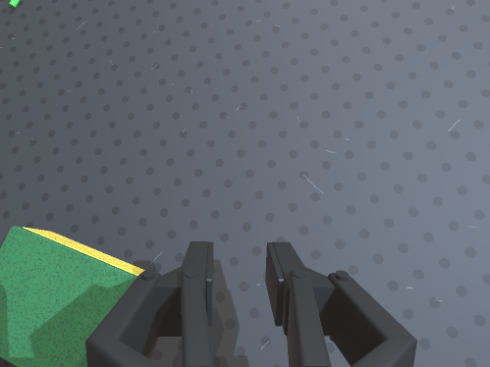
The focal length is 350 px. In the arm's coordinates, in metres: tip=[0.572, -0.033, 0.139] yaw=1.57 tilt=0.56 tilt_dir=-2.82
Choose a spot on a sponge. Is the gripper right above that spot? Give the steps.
Sponge: at (45, 302)
Spot straight below the gripper: (254, 263)
Offset right in the image: about -0.114 m
Offset up in the image: about -0.022 m
Image right, in the arm's axes = (cos(yaw), sin(yaw)) = (cos(1.57), sin(1.57)) = (0.001, 1.000)
Image up, in the arm's axes = (-sin(yaw), cos(yaw)) = (-1.000, 0.001)
Move = offset right * image right + offset up * image up = -0.114 * (0.001, 1.000) + (-0.022) * (-1.000, 0.001) = (0.022, -0.114) m
Target = tip + move = (0.572, -0.033) + (0.022, -0.114) = (0.594, -0.147) m
Distance to move = sqrt(0.022^2 + (-0.114)^2) = 0.116 m
Lined up (within 0.02 m)? 0.116 >= 0.02, so no
